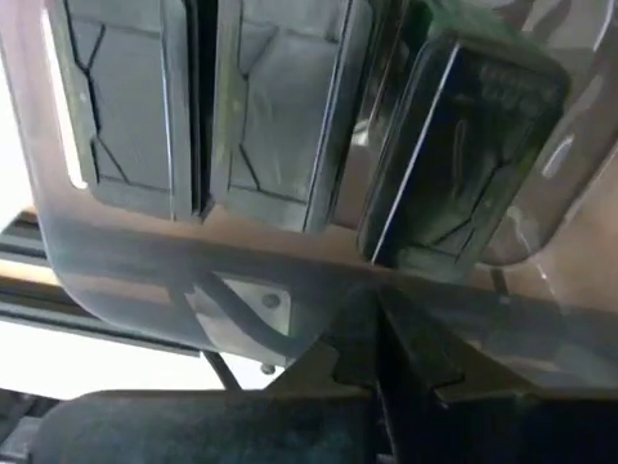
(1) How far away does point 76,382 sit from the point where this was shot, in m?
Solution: Roughly 0.319 m from the viewpoint.
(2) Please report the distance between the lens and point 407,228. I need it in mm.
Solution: 91 mm from the camera.
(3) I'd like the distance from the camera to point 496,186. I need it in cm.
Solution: Around 8.4 cm.
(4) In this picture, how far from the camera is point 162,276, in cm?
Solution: The camera is 15.0 cm from point 162,276.
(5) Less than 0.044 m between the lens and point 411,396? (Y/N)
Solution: N
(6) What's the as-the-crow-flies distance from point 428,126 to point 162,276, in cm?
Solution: Roughly 10.9 cm in a straight line.
